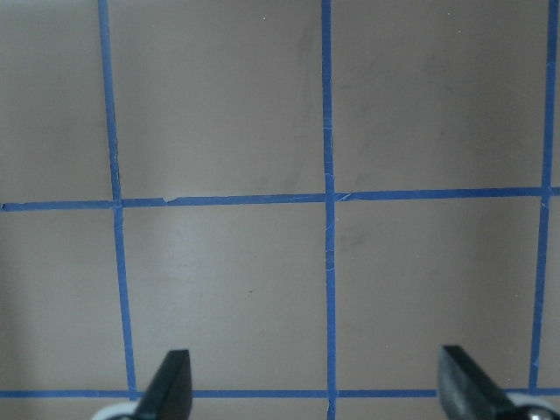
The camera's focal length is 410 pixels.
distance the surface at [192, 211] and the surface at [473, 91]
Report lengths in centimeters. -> 33.6 cm
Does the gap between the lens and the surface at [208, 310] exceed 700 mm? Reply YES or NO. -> NO
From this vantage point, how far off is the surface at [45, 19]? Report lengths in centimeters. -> 44.7 cm
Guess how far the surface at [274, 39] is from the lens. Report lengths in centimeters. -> 43.8 cm
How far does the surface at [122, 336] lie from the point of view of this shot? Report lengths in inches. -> 19.5 in
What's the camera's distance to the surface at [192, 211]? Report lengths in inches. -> 18.5 in
